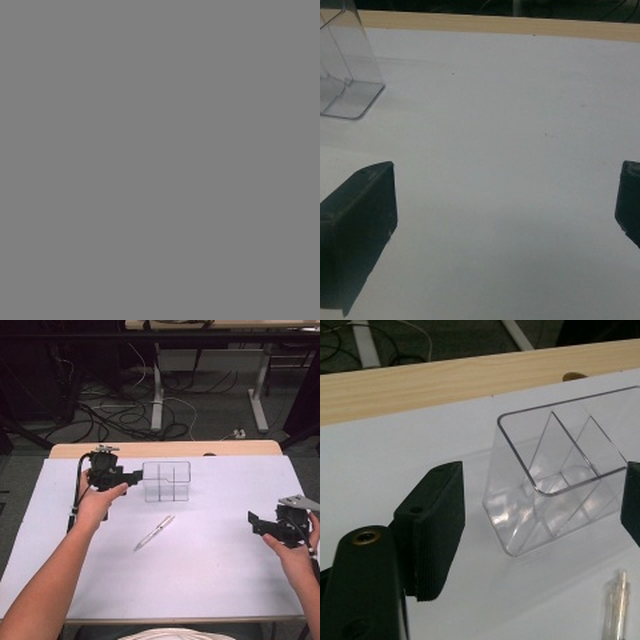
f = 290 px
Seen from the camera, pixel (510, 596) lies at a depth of 21.5 centimeters.
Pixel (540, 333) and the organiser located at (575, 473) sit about 152.1 centimeters from each other.
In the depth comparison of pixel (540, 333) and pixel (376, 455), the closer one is pixel (376, 455).
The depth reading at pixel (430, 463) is 27.7 centimeters.
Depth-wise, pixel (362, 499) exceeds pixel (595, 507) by 4.2 centimeters.
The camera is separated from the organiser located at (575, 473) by 27.3 centimeters.
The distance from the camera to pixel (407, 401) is 34.5 centimeters.
